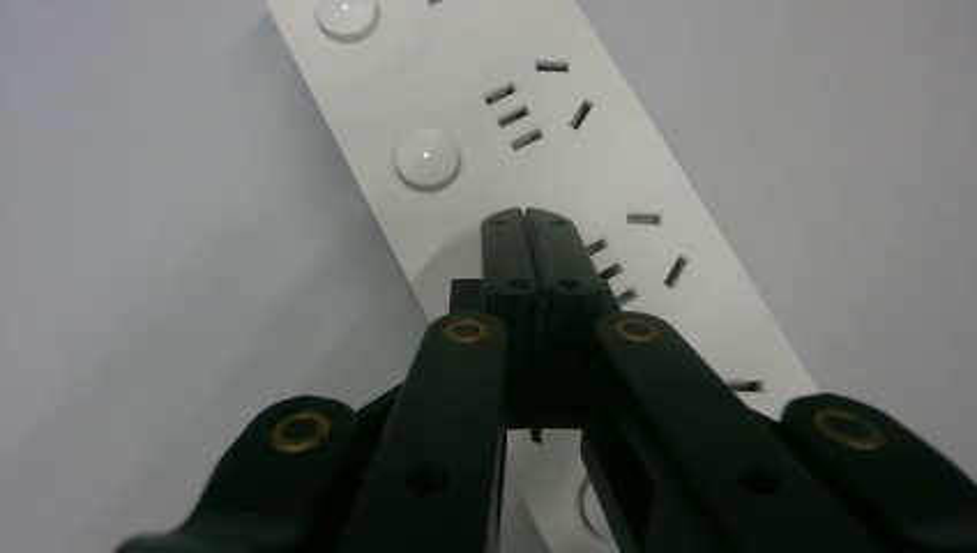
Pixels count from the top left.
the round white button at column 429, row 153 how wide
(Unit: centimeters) 1.4 centimeters
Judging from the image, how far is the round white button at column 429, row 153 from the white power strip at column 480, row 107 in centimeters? 1.7 centimeters
